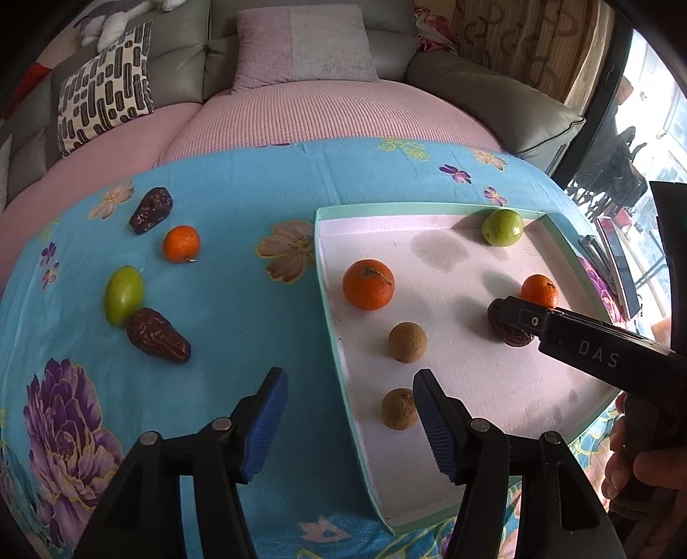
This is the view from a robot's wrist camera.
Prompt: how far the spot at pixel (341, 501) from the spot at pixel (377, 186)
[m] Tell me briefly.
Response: About 0.292 m apart.

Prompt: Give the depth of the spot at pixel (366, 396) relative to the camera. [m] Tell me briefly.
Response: I'd estimate 0.160 m.

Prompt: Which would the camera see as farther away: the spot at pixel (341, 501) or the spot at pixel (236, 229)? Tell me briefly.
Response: That's the spot at pixel (236, 229).

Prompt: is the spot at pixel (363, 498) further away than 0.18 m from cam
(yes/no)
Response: no

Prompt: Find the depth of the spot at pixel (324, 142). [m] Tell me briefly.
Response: 0.321 m or so.

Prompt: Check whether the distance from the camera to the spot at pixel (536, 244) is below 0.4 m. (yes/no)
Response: yes

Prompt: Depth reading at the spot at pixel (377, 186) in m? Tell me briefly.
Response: I'd estimate 0.273 m.

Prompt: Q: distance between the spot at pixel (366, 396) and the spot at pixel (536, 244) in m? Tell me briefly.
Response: Approximately 0.279 m.

